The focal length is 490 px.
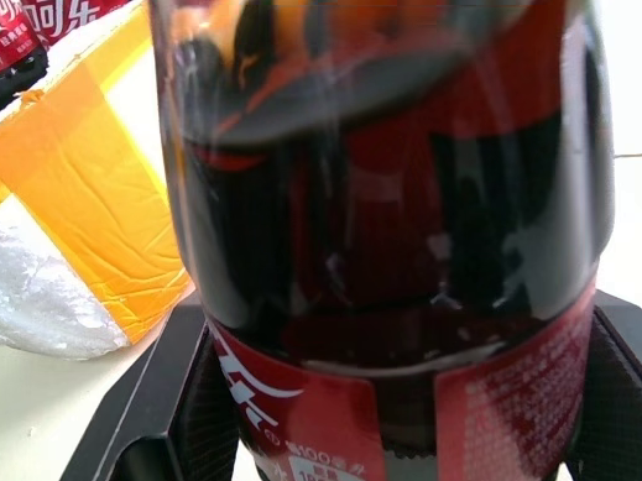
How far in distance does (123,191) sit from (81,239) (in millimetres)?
24

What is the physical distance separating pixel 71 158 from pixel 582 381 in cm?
15.1

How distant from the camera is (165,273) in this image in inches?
7.76

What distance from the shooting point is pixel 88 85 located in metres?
0.16

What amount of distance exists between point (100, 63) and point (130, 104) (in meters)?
0.02

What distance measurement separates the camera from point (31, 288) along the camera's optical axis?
158 mm

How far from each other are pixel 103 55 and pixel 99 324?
0.09m

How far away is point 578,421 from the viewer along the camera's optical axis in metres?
0.07

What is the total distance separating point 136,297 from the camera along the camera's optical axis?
185 millimetres

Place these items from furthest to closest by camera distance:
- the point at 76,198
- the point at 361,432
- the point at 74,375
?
the point at 74,375, the point at 76,198, the point at 361,432

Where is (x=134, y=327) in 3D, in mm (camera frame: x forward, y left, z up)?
(187, 72, -34)

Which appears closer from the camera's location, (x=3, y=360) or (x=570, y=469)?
(x=570, y=469)

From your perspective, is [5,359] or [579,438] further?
[5,359]

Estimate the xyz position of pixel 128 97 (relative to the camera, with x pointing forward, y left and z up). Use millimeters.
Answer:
(174, 68, 51)

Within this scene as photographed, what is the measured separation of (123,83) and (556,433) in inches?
6.60

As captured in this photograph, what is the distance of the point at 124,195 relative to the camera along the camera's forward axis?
17.4 centimetres

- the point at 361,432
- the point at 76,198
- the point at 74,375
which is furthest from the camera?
the point at 74,375

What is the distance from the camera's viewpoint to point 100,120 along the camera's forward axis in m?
0.16

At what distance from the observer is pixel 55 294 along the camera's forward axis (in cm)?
16.2

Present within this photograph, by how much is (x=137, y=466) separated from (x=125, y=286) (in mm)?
134

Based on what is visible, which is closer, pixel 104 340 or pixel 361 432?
pixel 361 432

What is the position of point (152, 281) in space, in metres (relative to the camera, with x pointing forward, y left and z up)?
(0.191, 0.066, -0.016)

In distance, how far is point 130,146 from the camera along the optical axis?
175mm
